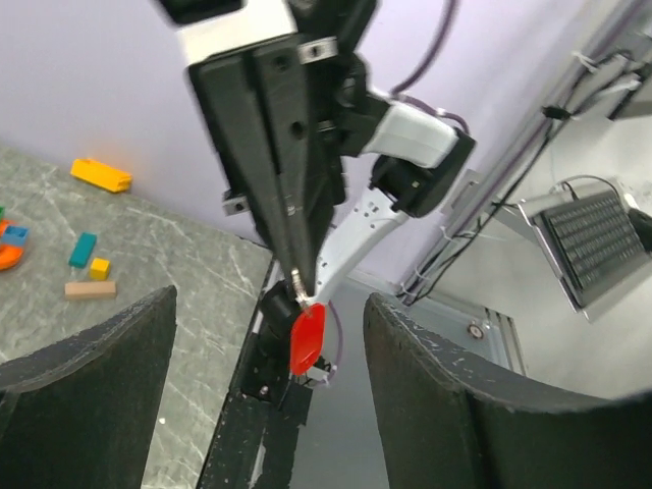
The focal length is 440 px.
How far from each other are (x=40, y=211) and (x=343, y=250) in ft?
1.88

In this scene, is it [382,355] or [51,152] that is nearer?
[382,355]

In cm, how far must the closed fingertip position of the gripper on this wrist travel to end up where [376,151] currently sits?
32.9

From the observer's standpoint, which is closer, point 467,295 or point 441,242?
point 441,242

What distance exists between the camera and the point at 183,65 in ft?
2.49

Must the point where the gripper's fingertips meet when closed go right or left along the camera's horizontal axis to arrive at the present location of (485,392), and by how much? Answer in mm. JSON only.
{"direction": "right", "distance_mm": 44}

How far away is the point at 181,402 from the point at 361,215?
37.1cm

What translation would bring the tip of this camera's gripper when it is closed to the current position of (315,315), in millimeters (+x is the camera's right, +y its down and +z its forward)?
(14, 16, 66)

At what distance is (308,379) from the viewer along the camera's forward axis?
72.4 cm

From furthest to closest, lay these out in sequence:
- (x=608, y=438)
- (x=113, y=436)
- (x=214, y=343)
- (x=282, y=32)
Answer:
1. (x=214, y=343)
2. (x=282, y=32)
3. (x=113, y=436)
4. (x=608, y=438)

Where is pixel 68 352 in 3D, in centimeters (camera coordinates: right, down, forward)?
(-5.2, 2.2, 8.4)

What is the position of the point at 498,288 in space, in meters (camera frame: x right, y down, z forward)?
(0.445, 0.115, 1.183)

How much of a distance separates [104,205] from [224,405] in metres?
0.47

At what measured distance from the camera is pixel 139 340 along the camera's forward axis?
107mm

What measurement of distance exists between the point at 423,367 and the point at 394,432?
2.9 cm

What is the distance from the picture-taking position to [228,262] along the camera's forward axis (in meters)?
0.86

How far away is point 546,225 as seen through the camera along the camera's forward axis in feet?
2.14

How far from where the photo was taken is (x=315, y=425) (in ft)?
2.22

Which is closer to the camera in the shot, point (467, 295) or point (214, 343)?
point (214, 343)

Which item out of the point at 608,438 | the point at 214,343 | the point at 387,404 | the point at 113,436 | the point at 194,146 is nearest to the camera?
the point at 608,438

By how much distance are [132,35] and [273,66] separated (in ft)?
2.18

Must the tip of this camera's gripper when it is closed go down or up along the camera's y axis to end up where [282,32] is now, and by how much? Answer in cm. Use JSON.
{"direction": "up", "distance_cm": 12.7}

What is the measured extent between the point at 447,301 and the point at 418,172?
1.792 ft

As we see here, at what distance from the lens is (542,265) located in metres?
1.13

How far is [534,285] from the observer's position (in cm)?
117.5

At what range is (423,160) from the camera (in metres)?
0.53

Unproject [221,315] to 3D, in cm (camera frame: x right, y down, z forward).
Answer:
(-18.4, 12.4, 75.9)
